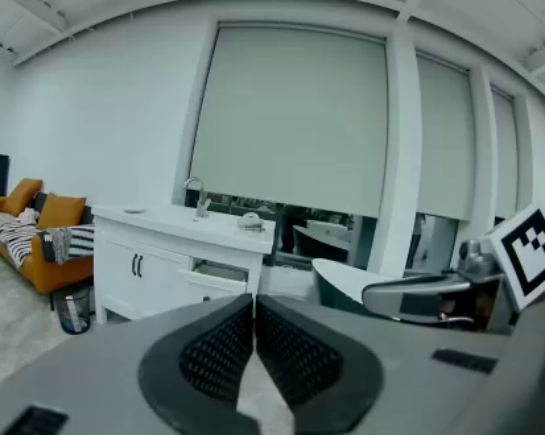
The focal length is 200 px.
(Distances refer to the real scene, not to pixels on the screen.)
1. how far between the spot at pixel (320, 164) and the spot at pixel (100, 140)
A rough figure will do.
1.96 m
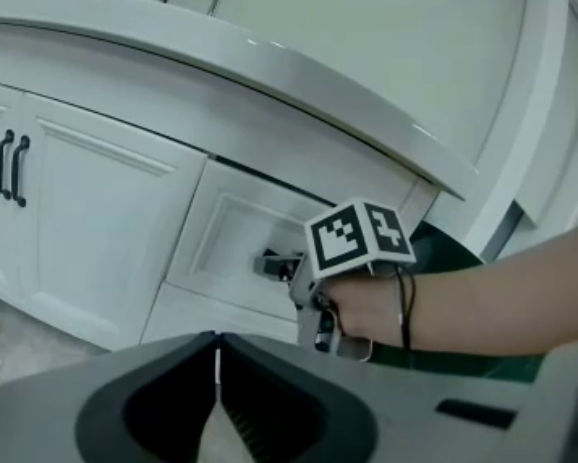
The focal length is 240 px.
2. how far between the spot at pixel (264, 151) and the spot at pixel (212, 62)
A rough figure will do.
0.12 m
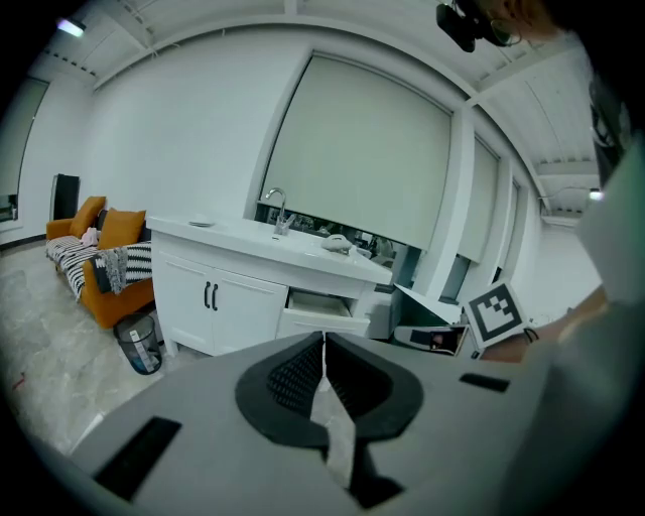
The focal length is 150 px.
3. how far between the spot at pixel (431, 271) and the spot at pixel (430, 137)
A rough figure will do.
1.32 m
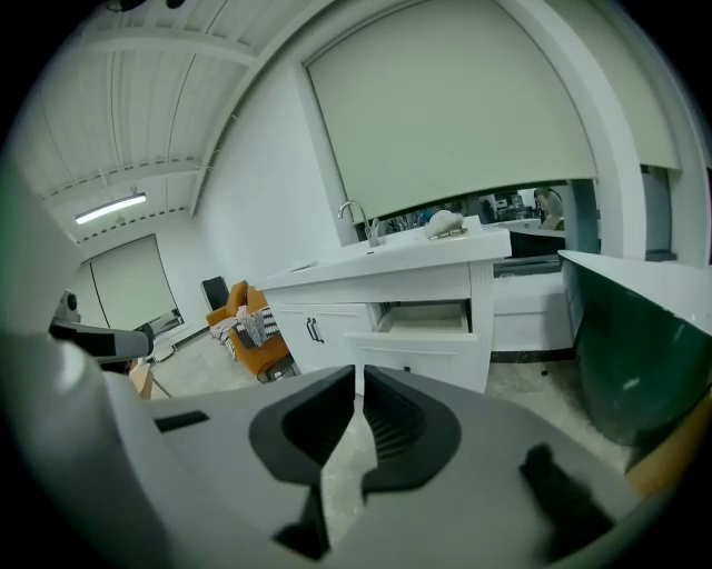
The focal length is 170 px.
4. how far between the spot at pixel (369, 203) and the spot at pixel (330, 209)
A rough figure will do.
0.26 m
